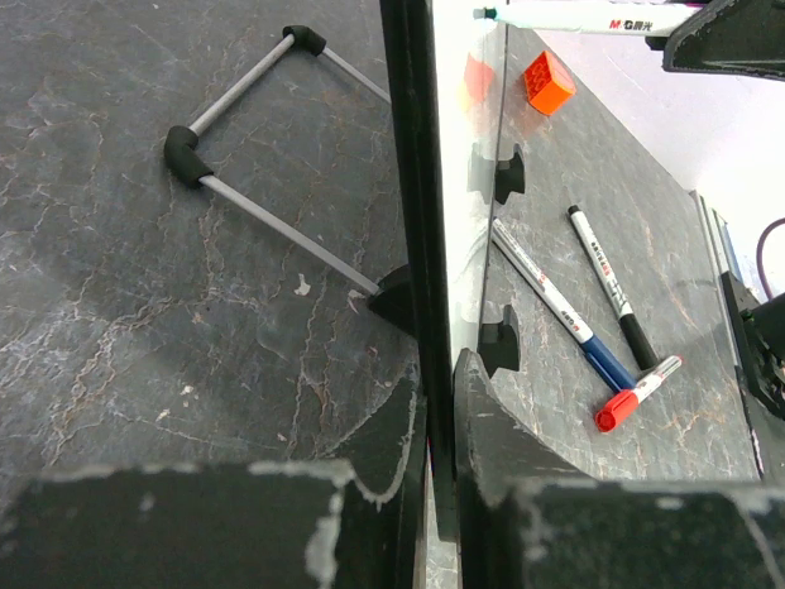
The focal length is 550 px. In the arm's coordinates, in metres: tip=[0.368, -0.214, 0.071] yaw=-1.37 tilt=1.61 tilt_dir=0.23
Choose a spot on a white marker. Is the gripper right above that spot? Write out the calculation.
White marker: pixel (573, 15)
Where the gripper would land: (334, 452)
Gap right in the picture ~ 0.004 m
Gap up in the picture ~ 0.100 m
Picture right, in the arm's axes = (cos(yaw), sin(yaw)) = (cos(-1.37), sin(-1.37)) = (0.199, -0.980)
Picture up, in the arm's axes = (-sin(yaw), cos(yaw)) = (0.980, 0.199)
Move = gap right * picture right + gap up * picture up = 0.004 * (0.199, -0.980) + 0.100 * (0.980, 0.199) = (0.099, 0.016) m
Target = tip + move = (0.368, -0.214) + (0.099, 0.016) = (0.467, -0.198) m
Distance to move = sqrt(0.099**2 + 0.016**2) = 0.100 m
Lined up (within 0.02 m)? 0.100 >= 0.02, so no
